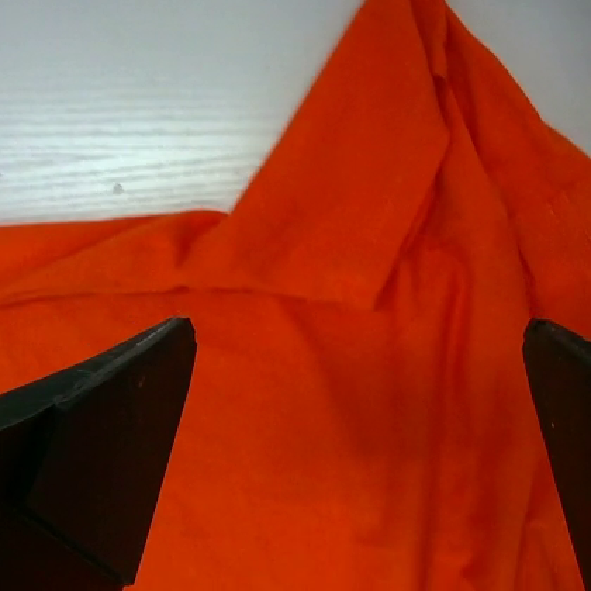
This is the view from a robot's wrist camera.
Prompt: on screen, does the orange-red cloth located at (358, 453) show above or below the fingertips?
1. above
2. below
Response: 2

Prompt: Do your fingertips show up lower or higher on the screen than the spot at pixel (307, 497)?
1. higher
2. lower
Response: 1

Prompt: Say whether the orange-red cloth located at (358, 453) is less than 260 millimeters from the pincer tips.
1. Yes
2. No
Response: 1

